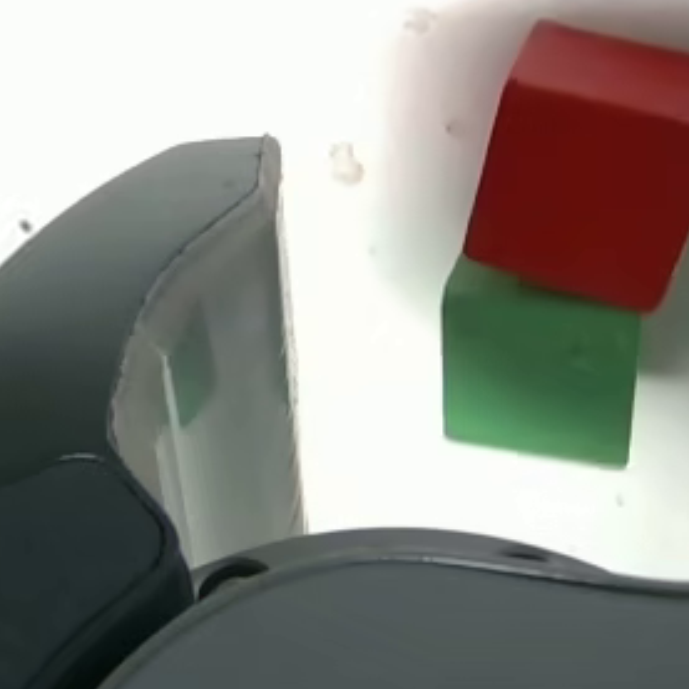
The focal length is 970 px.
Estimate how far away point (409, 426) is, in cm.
27.7
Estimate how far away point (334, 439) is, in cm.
29.0
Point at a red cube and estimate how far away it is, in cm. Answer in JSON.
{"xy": [608, 138], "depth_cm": 17.8}
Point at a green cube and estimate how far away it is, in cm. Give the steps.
Location: (541, 366)
Opposite edges: (443, 348), (635, 377)
Size in pixels = sqrt((635 - 443)**2 + (377 - 348)**2) = 194 px
Physical size ~ 3.9 cm
Distance = focal length * physical size / size in pixels = 970 * 3.9 / 194 = 19.5 cm
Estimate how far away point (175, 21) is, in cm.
24.7
